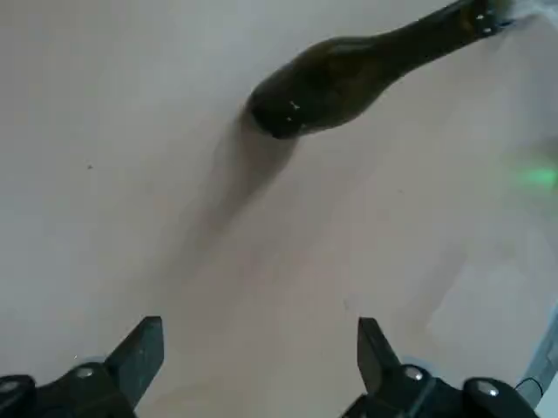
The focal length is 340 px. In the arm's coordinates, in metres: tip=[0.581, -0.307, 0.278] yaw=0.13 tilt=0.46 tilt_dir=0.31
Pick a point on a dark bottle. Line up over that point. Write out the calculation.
Dark bottle: pixel (336, 78)
Going straight down, the gripper lands at: (175, 245)
Error right in the picture ≈ 0.123 m
Error up in the picture ≈ 0.167 m
Picture right, in the arm's axes = (cos(yaw), sin(yaw)) = (cos(0.13), sin(0.13)) = (0.992, 0.130)
Picture up, in the arm's axes = (-sin(yaw), cos(yaw)) = (-0.130, 0.992)
Move = error right * picture right + error up * picture up = 0.123 * (0.992, 0.130) + 0.167 * (-0.130, 0.992) = (0.100, 0.182) m
Target = tip + move = (0.581, -0.307) + (0.100, 0.182) = (0.681, -0.125) m
Length of the move = sqrt(0.100^2 + 0.182^2) = 0.208 m
Already lined up (within 0.02 m)? 0.208 >= 0.02, so no
